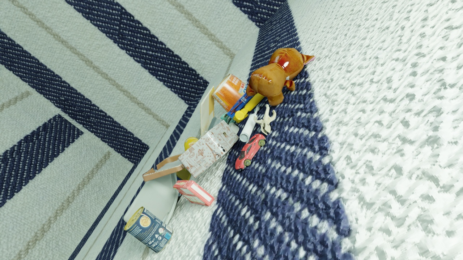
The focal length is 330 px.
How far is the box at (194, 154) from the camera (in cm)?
98.6
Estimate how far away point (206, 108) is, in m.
1.400
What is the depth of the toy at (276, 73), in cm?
95.4
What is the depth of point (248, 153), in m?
0.799
